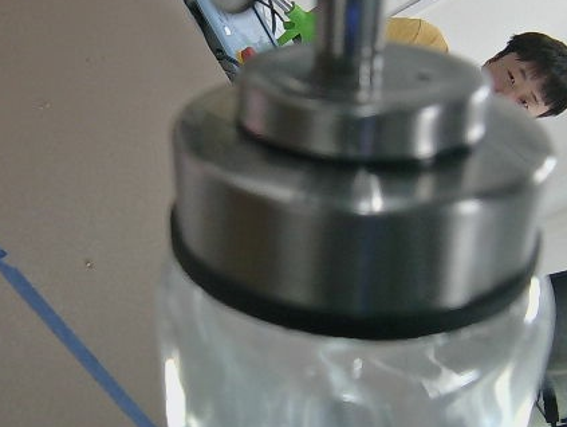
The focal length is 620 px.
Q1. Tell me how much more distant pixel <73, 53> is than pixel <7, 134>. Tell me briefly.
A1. Just about 3.5 inches.

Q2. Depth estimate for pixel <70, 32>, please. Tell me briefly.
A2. Somewhere near 17.5 inches.

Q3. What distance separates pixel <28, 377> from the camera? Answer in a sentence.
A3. That's 11.7 inches.

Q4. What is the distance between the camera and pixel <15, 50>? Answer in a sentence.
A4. The camera is 15.2 inches from pixel <15, 50>.

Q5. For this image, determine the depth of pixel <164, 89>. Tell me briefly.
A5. 21.0 inches, roughly.

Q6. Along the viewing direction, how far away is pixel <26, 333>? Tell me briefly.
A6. Somewhere near 12.1 inches.

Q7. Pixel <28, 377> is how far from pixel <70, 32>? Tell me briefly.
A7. Close to 10.1 inches.

